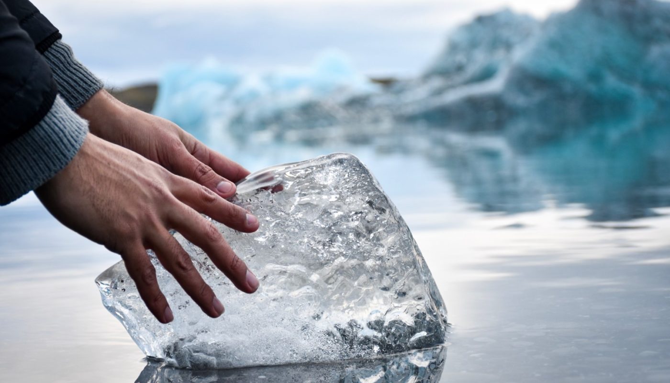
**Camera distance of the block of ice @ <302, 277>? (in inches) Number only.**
36.6

